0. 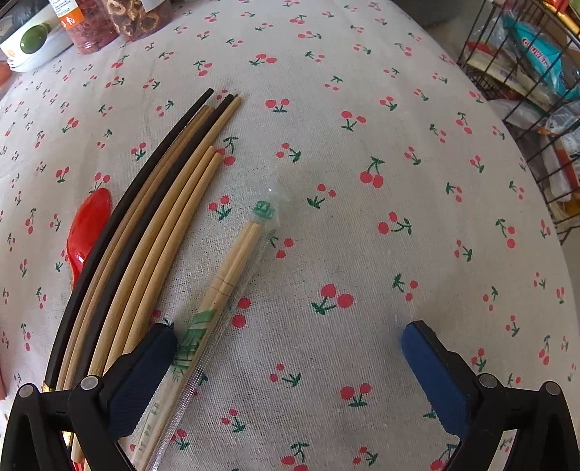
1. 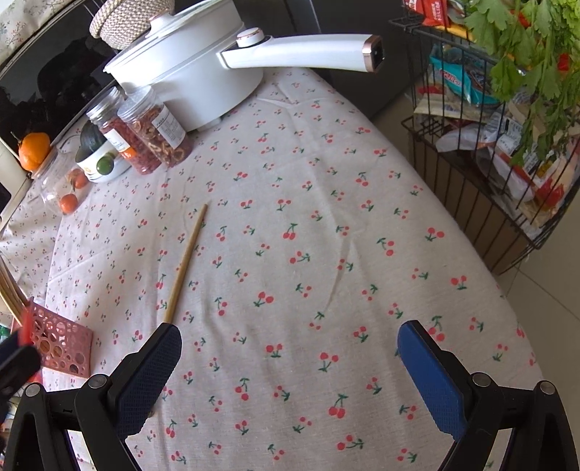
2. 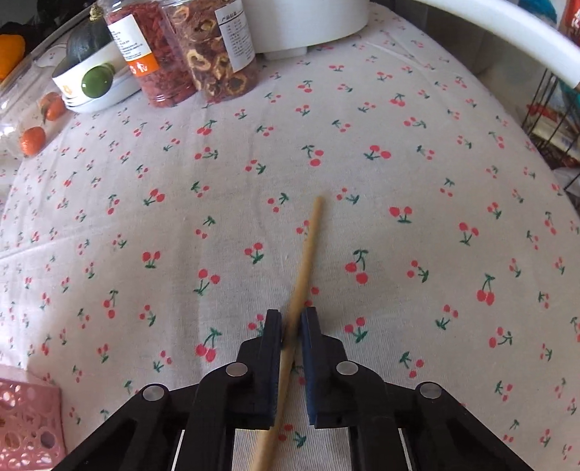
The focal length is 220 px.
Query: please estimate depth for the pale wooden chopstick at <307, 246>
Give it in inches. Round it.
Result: about 5 inches
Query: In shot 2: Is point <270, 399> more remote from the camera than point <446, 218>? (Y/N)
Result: N
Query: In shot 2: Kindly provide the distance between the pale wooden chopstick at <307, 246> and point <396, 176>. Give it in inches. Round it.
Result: about 3 inches
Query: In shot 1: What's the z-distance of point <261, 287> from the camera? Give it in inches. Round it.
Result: about 9 inches
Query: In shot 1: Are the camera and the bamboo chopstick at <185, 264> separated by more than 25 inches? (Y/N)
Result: N
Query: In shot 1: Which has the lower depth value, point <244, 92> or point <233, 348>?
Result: point <233, 348>
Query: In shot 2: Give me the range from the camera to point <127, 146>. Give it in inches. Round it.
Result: about 8 inches
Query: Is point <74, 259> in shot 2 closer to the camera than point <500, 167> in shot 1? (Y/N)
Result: Y
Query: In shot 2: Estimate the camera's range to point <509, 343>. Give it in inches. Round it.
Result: about 4 inches
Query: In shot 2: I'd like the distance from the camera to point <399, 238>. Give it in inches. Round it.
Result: about 5 inches
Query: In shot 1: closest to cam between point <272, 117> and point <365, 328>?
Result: point <365, 328>
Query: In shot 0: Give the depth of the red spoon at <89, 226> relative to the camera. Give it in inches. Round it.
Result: about 4 inches
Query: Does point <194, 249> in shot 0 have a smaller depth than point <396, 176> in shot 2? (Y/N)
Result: Y
